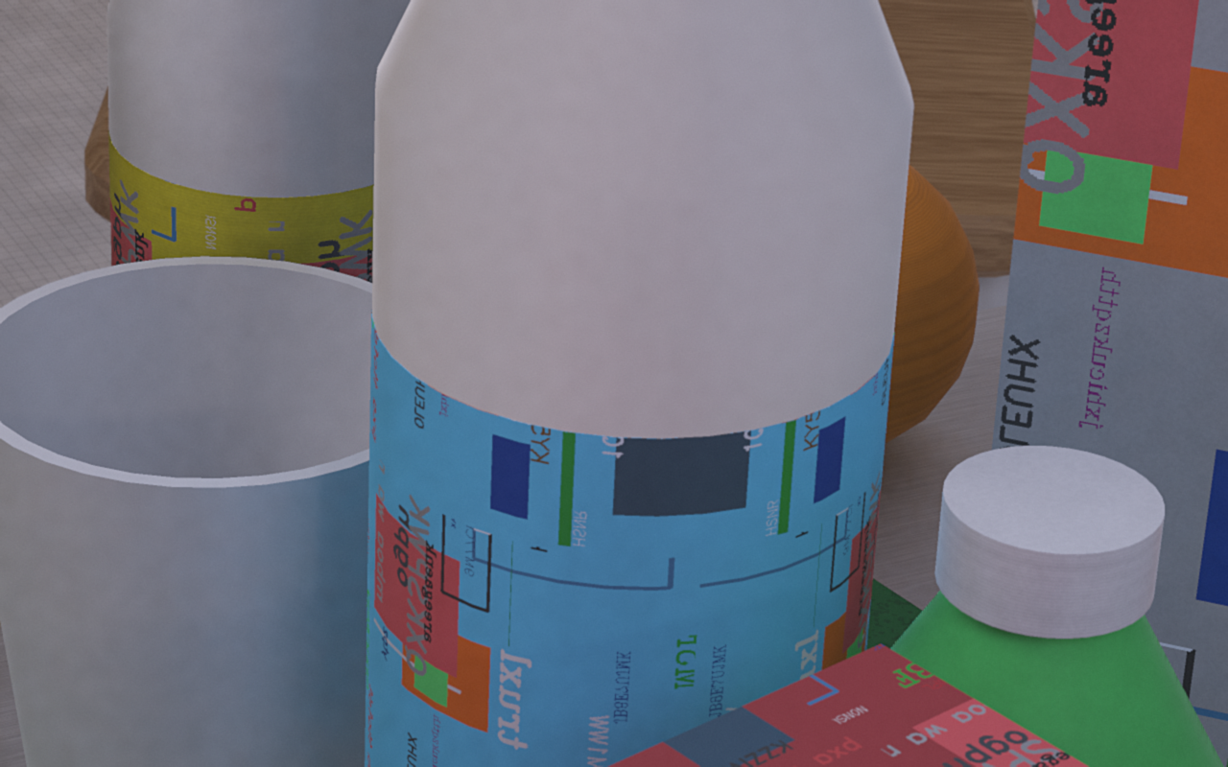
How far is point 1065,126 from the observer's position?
0.584 metres

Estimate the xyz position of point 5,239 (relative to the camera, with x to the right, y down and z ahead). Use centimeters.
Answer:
(-42.9, -10.2, 259.3)

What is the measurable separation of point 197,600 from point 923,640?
138 millimetres

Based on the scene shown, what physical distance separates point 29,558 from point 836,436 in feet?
0.496

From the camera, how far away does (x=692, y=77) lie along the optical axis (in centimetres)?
48.5

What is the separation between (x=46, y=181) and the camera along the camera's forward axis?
2.681 m

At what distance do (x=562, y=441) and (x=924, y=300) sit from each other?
28.7 cm

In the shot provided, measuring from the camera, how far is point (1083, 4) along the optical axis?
1.884 ft

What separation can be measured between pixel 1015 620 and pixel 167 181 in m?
0.221

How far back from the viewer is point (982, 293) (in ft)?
5.310

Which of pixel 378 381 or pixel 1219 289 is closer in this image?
pixel 378 381

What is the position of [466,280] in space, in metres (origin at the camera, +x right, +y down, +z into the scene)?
(-0.020, -0.014, 0.501)

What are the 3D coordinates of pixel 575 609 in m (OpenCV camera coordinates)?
(-0.005, 0.032, 0.516)

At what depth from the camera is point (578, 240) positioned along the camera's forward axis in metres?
0.490

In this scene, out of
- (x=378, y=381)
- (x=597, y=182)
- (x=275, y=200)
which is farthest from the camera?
(x=275, y=200)

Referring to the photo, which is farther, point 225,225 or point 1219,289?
point 225,225

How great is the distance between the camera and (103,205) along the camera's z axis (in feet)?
5.281

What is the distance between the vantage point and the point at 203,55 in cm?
64.0

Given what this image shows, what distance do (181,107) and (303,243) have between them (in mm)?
33

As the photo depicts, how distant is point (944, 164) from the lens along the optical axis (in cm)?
164.3

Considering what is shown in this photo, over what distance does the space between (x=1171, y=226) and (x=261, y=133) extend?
0.163m

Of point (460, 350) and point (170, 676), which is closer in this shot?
point (460, 350)

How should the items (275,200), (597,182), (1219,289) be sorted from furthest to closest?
(275,200)
(1219,289)
(597,182)
